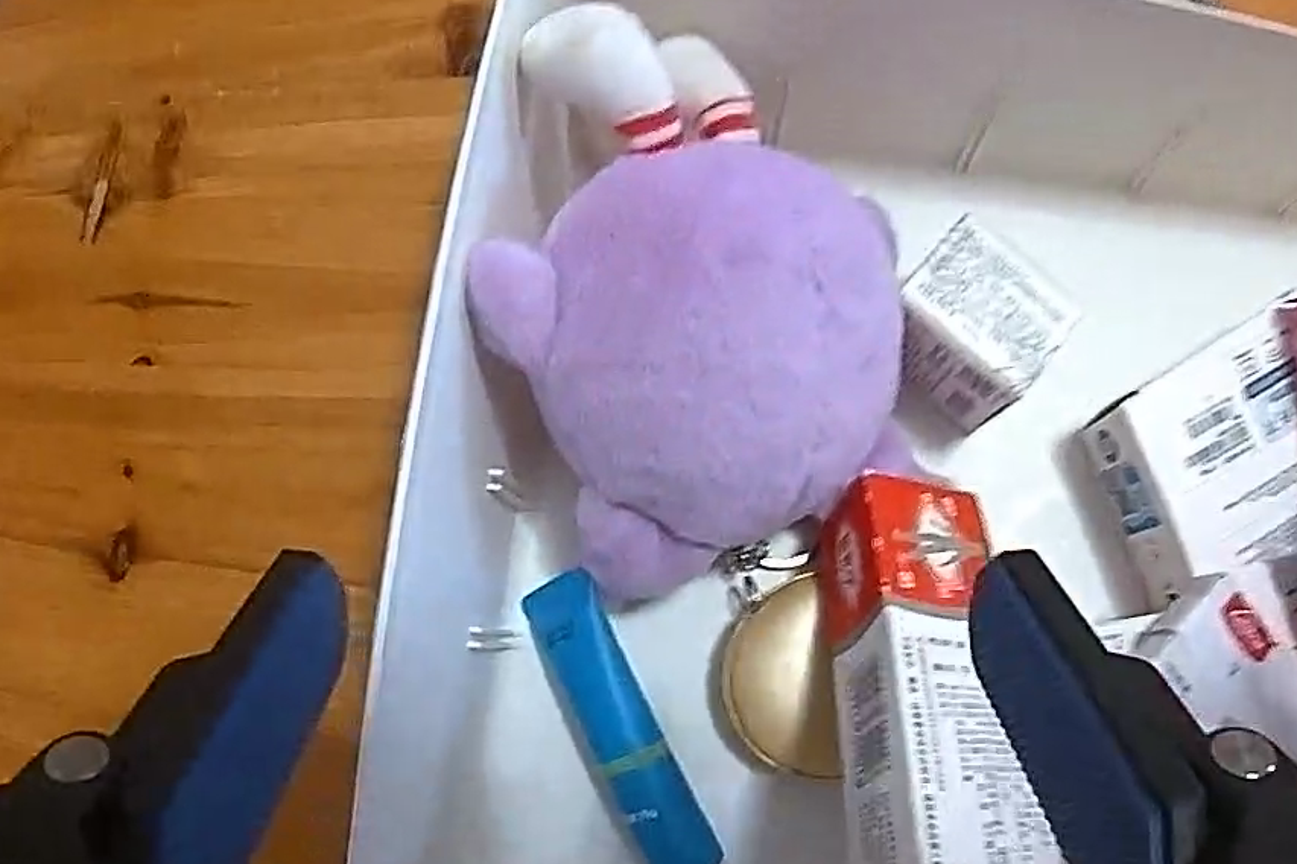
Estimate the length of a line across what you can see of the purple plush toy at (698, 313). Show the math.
Physical span ≈ 12.0 cm
Edges: (561, 11), (792, 521)
Span in pixels = √((792 - 561)² + (521 - 11)²) = 560 px
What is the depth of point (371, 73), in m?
0.270
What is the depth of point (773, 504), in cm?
19.2
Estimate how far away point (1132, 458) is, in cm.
21.0
